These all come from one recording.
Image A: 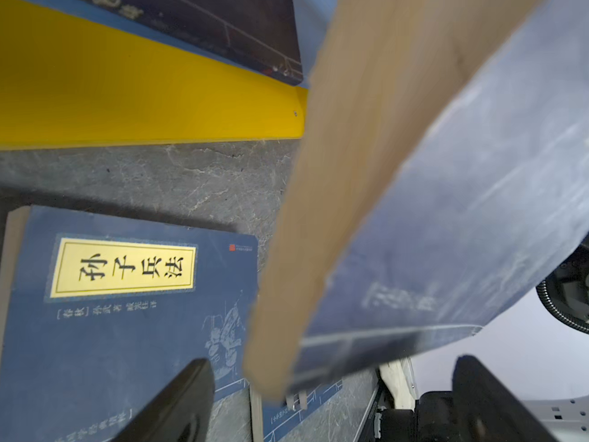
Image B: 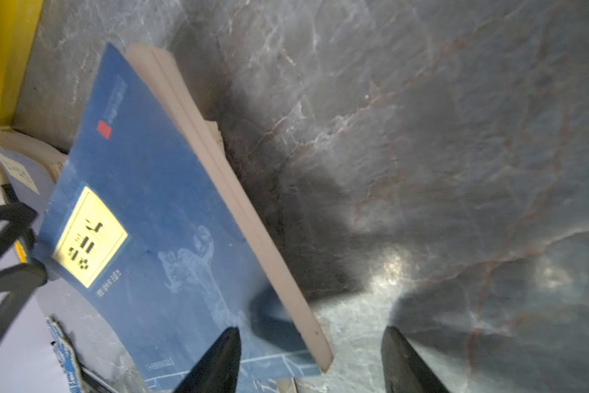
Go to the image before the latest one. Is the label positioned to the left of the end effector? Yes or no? yes
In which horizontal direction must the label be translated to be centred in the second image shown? right
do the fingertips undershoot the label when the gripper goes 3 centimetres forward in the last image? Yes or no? yes
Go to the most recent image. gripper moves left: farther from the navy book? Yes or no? no
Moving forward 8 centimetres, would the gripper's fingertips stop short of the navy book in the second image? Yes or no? no
